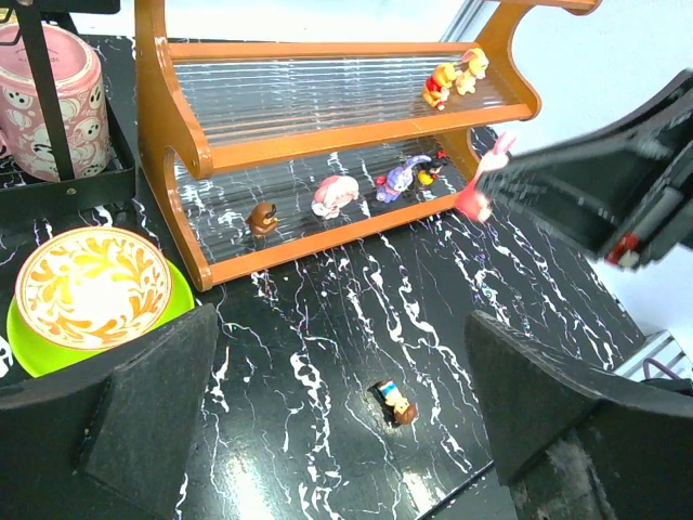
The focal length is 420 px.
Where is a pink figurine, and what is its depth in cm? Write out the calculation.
Location: (338, 190)
Opposite edges: (321, 182), (344, 206)
Span in pixels = √((344 − 321)² + (206 − 182)²) = 33 px
Physical span ≈ 3.8 cm
Distance = focal length × physical span ÷ span in pixels = 420 × 3.8 ÷ 33 = 48.4 cm
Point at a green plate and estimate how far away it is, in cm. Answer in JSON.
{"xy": [39, 356], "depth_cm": 35.5}
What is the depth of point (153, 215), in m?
0.470
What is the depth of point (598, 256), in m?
0.232
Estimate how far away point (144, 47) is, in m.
0.351
